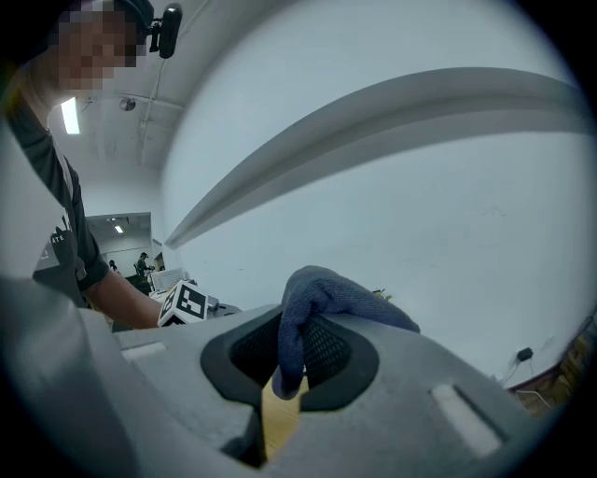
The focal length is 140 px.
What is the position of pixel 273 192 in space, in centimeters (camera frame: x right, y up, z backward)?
(-11.3, 21.6, -66.7)

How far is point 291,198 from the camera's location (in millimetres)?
616

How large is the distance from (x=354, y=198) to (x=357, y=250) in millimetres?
189

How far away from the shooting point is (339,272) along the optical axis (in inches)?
21.19

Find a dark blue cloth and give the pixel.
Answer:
[326, 290]

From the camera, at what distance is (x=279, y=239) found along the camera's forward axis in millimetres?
685

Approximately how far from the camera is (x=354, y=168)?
454 mm

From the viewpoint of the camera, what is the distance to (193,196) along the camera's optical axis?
2.828 ft

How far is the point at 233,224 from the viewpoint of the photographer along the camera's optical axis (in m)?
0.89

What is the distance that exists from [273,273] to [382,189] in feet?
2.07

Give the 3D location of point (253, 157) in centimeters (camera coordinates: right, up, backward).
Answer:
(-18.0, 32.8, -52.3)

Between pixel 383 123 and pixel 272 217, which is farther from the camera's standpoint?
pixel 272 217

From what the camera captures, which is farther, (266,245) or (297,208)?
(266,245)

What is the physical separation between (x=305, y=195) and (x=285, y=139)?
233 mm

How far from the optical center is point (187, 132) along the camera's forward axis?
3.141 ft

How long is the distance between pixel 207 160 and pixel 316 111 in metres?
0.71

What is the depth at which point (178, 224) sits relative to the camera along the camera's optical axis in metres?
1.18

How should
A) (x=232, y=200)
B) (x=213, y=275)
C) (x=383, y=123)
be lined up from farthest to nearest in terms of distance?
(x=213, y=275) → (x=232, y=200) → (x=383, y=123)
